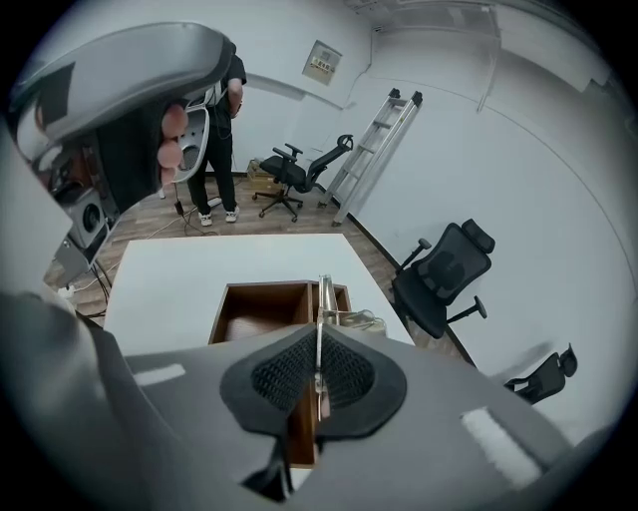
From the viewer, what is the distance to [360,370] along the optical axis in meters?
0.06

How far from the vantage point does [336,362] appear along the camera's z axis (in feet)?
0.26

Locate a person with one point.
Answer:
[214, 151]

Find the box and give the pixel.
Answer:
(261, 308)

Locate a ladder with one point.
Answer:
(374, 151)
